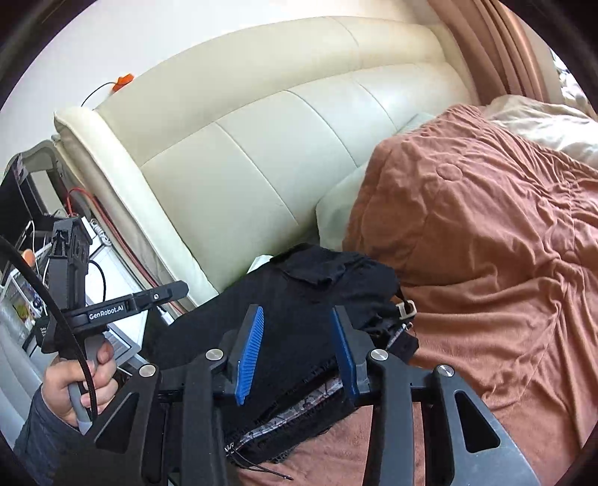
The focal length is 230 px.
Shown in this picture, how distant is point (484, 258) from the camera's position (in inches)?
10.78

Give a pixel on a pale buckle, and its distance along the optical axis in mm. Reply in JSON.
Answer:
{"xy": [403, 311], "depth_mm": 208}

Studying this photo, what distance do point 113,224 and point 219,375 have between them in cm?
42.1

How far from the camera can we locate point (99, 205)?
32.0cm

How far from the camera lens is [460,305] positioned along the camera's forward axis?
24.6 centimetres

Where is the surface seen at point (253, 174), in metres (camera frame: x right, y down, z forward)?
(-0.096, -0.172, 0.479)

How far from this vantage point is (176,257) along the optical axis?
0.41 m

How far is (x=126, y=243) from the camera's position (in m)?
0.35

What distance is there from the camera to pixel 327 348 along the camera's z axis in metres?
0.19

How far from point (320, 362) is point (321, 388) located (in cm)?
2.5

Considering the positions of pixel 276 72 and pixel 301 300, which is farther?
pixel 276 72

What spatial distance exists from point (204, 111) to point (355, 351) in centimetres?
55.6

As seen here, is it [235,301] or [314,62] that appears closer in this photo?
[235,301]

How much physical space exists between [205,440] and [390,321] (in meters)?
0.19

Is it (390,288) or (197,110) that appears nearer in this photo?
(390,288)

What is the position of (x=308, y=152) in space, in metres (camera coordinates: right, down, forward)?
(0.025, -0.253, 0.547)

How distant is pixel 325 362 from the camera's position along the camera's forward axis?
18.3 cm

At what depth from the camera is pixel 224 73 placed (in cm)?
42.1
